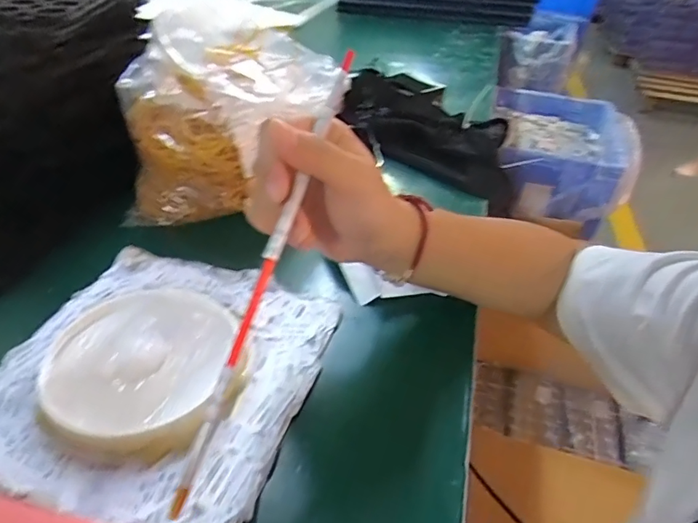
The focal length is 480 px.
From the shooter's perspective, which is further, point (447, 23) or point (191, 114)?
point (447, 23)

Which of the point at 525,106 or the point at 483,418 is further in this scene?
the point at 525,106

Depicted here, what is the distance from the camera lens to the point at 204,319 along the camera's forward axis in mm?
344

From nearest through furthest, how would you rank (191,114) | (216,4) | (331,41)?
(191,114), (331,41), (216,4)

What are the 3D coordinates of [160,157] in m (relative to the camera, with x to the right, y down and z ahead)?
(-0.165, -0.091, 0.419)

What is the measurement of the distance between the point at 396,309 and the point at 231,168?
19.4cm

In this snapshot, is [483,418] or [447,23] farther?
[447,23]

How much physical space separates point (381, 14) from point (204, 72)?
987 millimetres

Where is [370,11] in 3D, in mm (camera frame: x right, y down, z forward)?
(54, -642, 1228)

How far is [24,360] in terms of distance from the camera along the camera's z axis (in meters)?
0.32

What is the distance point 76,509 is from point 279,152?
0.21 meters

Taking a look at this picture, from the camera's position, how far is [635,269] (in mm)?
344

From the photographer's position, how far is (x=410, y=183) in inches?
22.01

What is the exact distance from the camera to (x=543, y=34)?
7.702 ft

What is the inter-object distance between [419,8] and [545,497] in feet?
3.60

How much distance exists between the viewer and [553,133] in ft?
5.08

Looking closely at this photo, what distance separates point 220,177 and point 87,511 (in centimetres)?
27.4

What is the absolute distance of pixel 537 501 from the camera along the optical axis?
71.9 cm

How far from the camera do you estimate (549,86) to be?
7.547 feet

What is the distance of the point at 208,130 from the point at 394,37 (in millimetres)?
954

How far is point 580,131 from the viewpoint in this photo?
159.0 cm

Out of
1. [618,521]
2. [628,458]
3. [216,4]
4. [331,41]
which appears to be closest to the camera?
[618,521]

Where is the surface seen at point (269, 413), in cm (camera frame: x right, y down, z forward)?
(-5.0, 9.5, 30.0)
